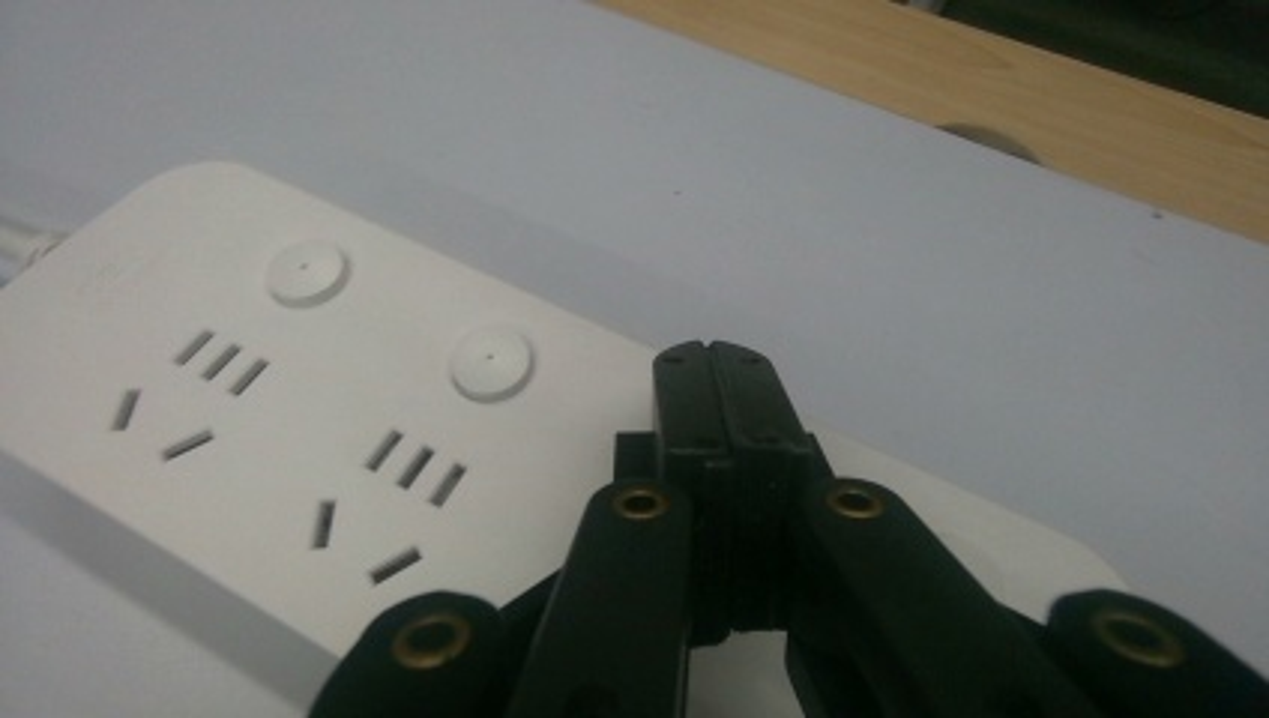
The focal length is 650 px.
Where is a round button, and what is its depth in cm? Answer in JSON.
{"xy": [309, 270], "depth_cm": 12.2}
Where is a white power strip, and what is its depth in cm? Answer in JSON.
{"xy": [324, 411], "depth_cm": 10.8}
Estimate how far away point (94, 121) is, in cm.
18.6
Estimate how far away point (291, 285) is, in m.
0.120
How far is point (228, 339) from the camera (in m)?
0.115
